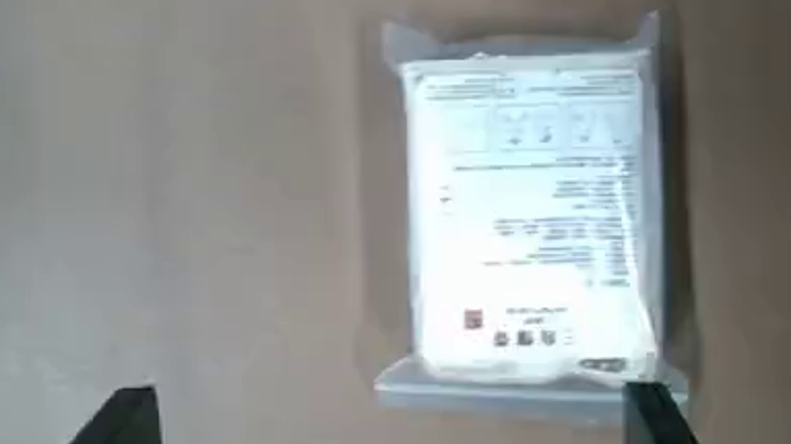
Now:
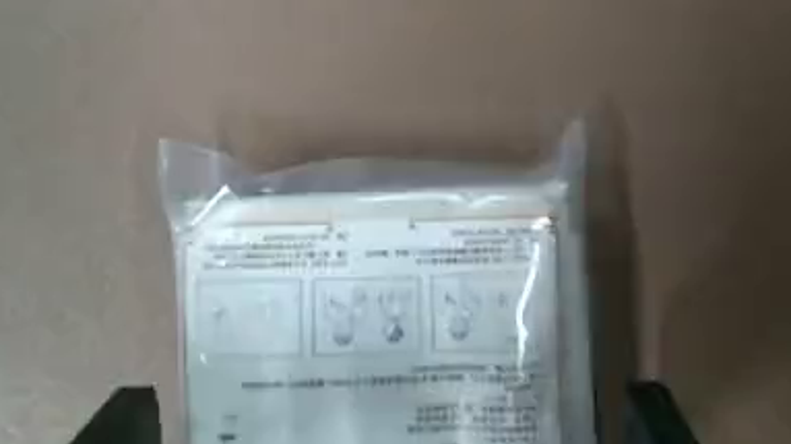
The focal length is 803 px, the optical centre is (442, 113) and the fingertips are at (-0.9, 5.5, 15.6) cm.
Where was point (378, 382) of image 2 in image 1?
[535, 167]
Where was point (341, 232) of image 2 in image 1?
[510, 77]
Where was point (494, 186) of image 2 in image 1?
[604, 50]
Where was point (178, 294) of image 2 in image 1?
[407, 116]
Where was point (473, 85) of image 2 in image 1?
out of view
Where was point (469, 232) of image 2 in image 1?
[591, 77]
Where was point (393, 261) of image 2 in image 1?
[544, 94]
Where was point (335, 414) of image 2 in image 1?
[509, 185]
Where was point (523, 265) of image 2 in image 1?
[624, 97]
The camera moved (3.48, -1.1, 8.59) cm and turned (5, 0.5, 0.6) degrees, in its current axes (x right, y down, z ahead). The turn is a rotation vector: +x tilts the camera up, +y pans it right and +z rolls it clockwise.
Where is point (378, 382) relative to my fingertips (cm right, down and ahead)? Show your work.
Match in image 1: (535, 167)
Lens distortion: small
Without the rotation = (535, 167) rotated by (-5, -0.5, -0.6) degrees = (530, 237)
Disparity in x = 530 − 378 = 152 px
Pixels from centre = 530 − 442 = 88 px
Depth = (focal length × move right − pixels from centre × move ahead) ÷ disparity = (803 × 3.48 − 88 × 8.59) ÷ 152 = (2794.44 − 755.92) ÷ 152 = 2038.52 ÷ 152 = 13.4 cm
Right of the camera = (x − centre x) × depth ÷ focal length = (378 − 442) × 13.4 ÷ 803 = -1.1 cm
Down from the camera = (y − centre y) × depth ÷ focal length = (382 − 113) × 13.4 ÷ 803 = 4.5 cm
From the fingertips = (right, down, depth) − fingertips = (-1.1, 4.5, 13.4) − (-0.9, 5.5, 15.6) = (-0.2, -1.0, -2.2) cm
Between the fingers? maybe
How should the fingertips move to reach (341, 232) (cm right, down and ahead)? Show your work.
Match in image 1: (510, 77)
Lens distortion: small
Without the rotation = (510, 77) rotated by (-5, -0.5, -0.6) degrees = (503, 146)
Disparity in x = 503 − 341 = 162 px
Pixels from centre = 503 − 442 = 61 px
Depth = (focal length × move right − pixels from centre × move ahead) ÷ disparity = (803 × 3.48 − 61 × 8.59) ÷ 162 = (2794.44 − 523.99) ÷ 162 = 2270.45 ÷ 162 = 14.0 cm
Right of the camera = (x − centre x) × depth ÷ focal length = (341 − 442) × 14.0 ÷ 803 = -1.8 cm
Down from the camera = (y − centre y) × depth ÷ focal length = (232 − 113) × 14.0 ÷ 803 = 2.1 cm
From the fingertips = (right, down, depth) − fingertips = (-1.8, 2.1, 14.0) − (-0.9, 5.5, 15.6) = (-0.9, -3.4, -1.6) cm
Between the fingers? no
